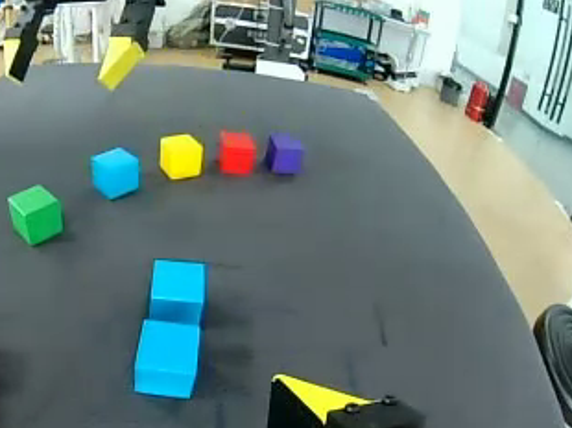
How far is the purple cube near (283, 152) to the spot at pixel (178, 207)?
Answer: 12.7 centimeters
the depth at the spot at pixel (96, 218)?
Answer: 28.3 centimeters
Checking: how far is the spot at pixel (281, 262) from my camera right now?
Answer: 29.4 centimeters
